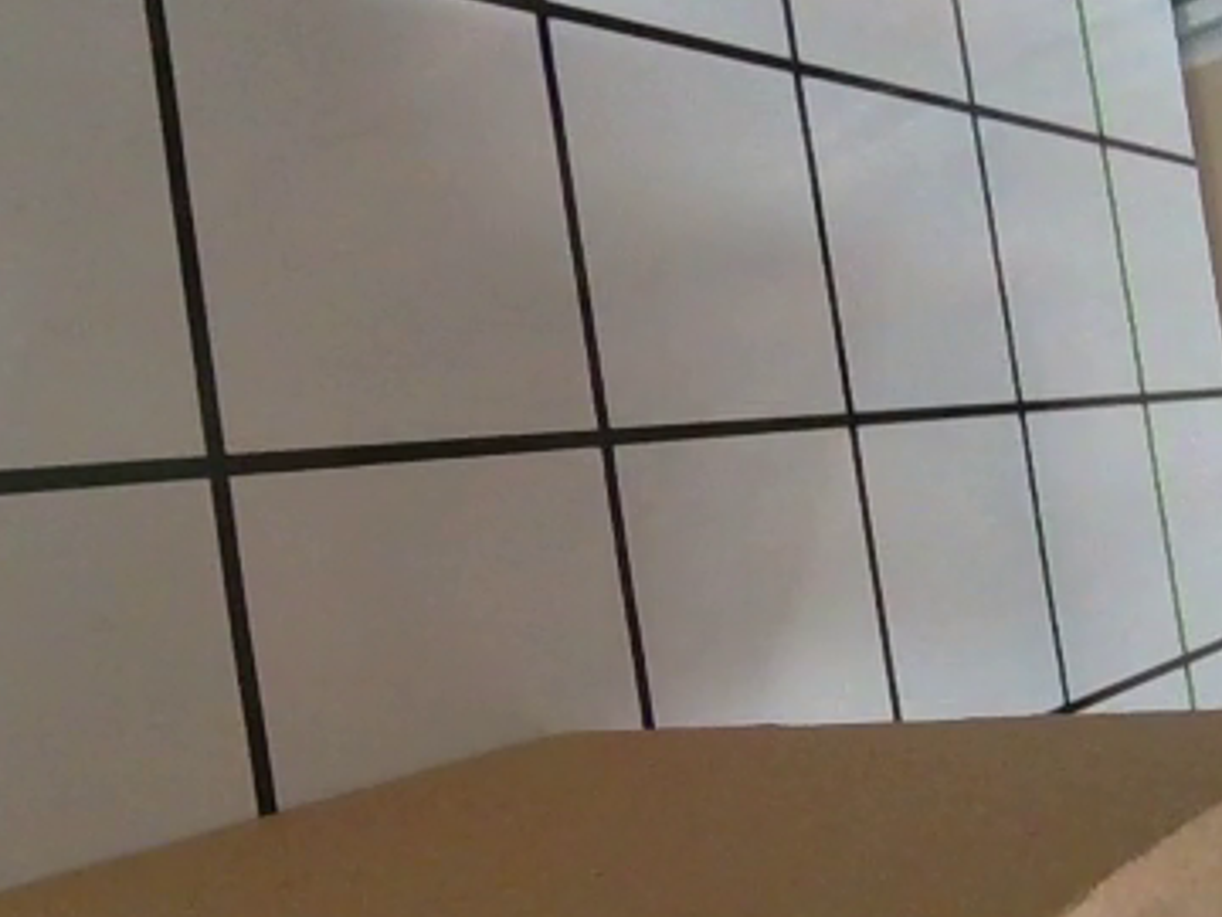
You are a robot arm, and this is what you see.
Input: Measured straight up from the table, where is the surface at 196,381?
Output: approximately 0.0 cm
